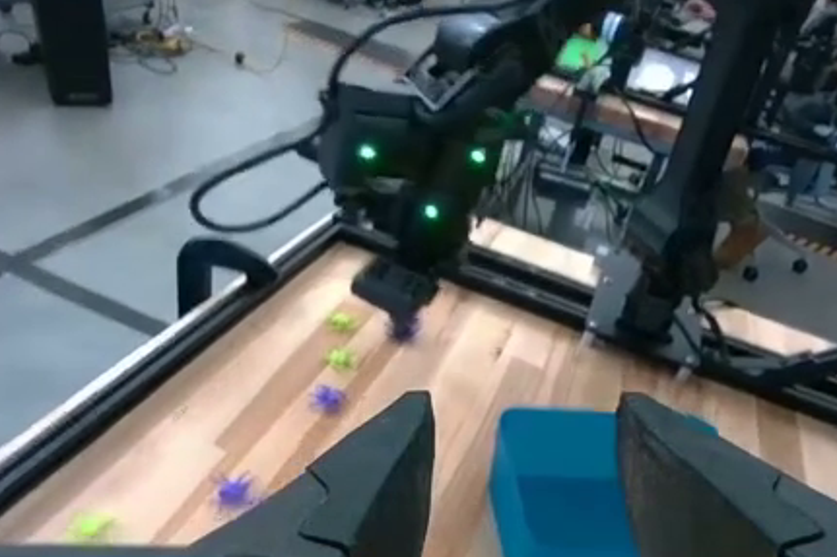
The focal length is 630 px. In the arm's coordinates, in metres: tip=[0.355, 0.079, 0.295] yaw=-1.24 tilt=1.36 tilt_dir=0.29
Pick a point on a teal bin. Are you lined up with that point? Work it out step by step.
Teal bin: at (554, 484)
Spot straight below the gripper: below the image
Gap right in the image ~ 0.115 m
Gap up in the image ~ 0.276 m
Image right, in the arm's axes = (cos(yaw), sin(yaw)) = (cos(-1.24), sin(-1.24)) = (0.325, -0.946)
Image up, in the arm's axes = (-sin(yaw), cos(yaw)) = (0.946, 0.325)
Move = gap right * image right + gap up * image up = 0.115 * (0.325, -0.946) + 0.276 * (0.946, 0.325) = (0.298, -0.019) m
Goal = tip + move = (0.355, 0.079) + (0.298, -0.019) = (0.653, 0.060) m
Length of the move = sqrt(0.298**2 + (-0.019)**2) = 0.299 m
Lined up (within 0.02 m)? 0.299 >= 0.02, so no
